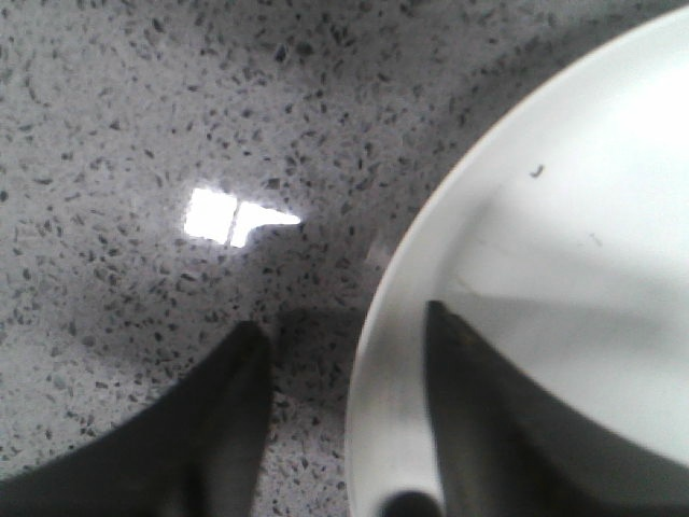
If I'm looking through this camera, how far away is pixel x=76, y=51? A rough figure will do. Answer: 0.12 m
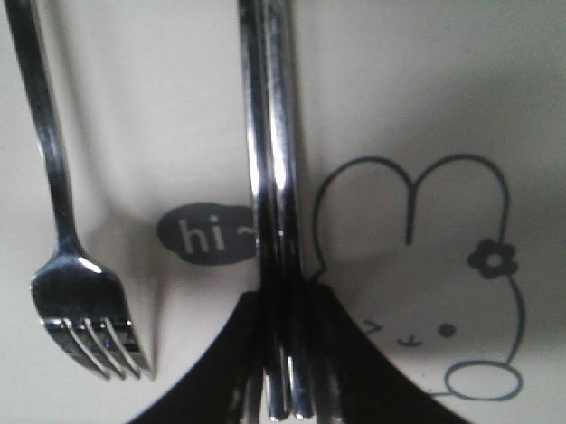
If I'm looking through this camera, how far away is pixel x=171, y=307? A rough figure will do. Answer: 0.13 m
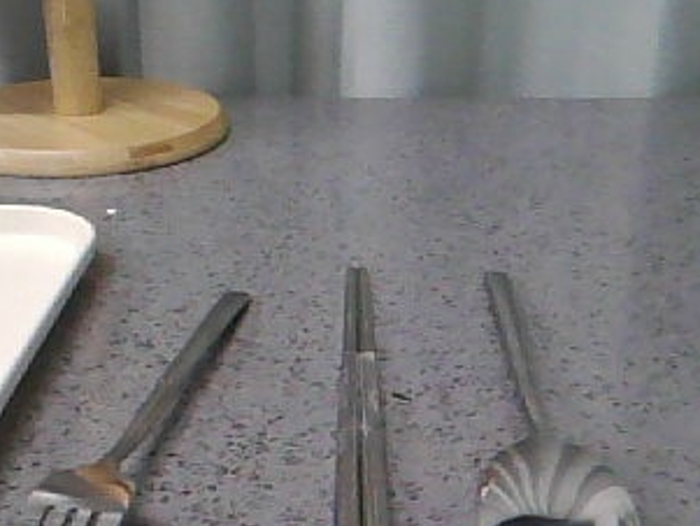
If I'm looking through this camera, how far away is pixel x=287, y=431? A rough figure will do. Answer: 0.31 m
